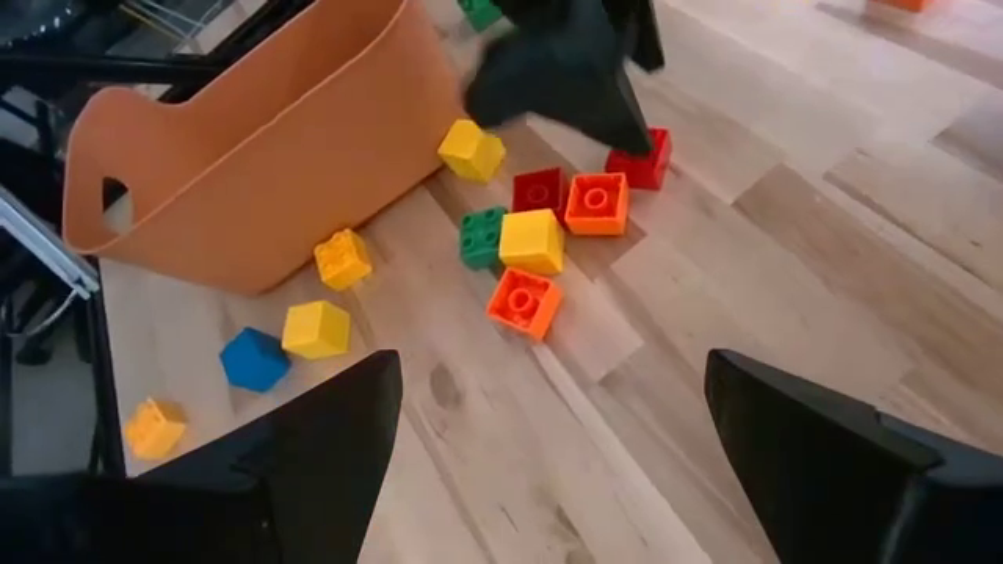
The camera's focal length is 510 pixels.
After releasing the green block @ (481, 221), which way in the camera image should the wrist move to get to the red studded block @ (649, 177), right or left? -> right
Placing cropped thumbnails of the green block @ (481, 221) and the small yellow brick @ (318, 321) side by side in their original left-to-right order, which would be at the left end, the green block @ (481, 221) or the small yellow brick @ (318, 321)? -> the small yellow brick
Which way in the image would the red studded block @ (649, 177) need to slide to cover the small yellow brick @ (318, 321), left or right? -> left
